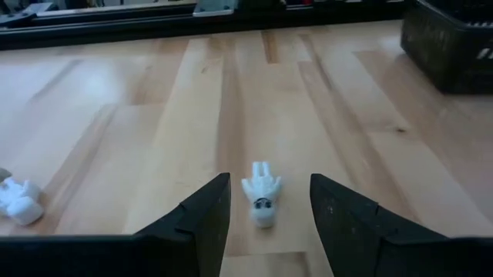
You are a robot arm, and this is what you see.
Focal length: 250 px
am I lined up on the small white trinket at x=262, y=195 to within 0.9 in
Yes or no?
yes
